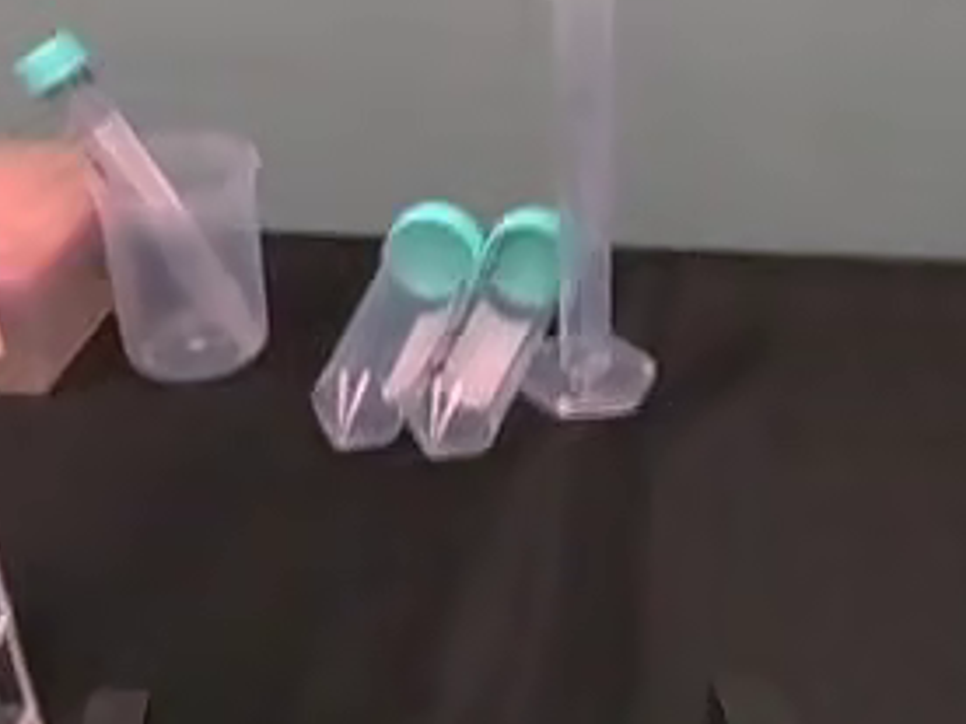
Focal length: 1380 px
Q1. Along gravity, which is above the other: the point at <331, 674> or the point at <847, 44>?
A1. It's the point at <847, 44>.

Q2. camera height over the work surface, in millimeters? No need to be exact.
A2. It's 248 mm up.

